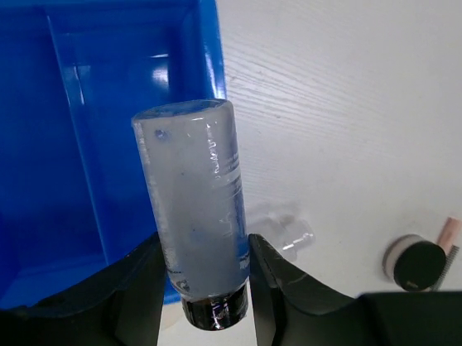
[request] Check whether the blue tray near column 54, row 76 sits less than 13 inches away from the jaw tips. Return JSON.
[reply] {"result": true}
